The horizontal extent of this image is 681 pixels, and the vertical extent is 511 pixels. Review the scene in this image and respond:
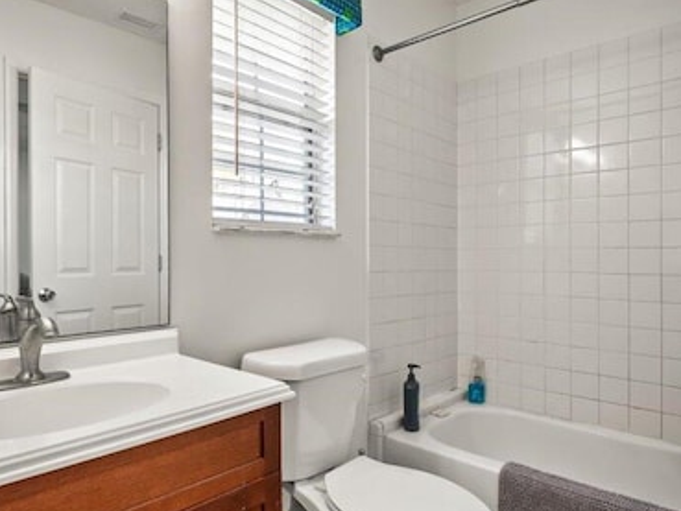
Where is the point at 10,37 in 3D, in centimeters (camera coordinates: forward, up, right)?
(109, 51, -78)

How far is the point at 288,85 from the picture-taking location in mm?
1739

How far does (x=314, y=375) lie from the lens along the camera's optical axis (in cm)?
143

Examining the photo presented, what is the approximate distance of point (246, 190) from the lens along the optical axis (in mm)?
1584

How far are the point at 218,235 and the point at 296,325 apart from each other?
45 centimetres

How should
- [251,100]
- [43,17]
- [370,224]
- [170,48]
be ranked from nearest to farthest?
[43,17], [170,48], [251,100], [370,224]

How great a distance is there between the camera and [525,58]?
7.91 feet

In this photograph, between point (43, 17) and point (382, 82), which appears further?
point (382, 82)

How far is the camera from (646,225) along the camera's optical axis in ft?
6.88

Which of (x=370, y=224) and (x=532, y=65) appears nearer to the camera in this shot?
(x=370, y=224)

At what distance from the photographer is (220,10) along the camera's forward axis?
1514 mm

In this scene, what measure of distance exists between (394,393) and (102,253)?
1.40 m

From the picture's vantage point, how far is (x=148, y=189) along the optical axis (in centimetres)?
130

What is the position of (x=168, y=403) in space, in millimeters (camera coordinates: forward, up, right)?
(882, -280, -328)

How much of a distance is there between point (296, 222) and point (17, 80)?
3.07ft

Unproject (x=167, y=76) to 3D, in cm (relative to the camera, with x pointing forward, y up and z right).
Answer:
(135, 51, -50)

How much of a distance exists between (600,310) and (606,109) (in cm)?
88

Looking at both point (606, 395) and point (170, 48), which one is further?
point (606, 395)

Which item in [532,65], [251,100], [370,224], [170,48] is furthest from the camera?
[532,65]

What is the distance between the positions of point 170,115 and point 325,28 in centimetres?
80

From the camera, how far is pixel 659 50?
2080mm

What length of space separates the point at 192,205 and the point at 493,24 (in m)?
1.91

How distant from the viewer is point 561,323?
2283 millimetres
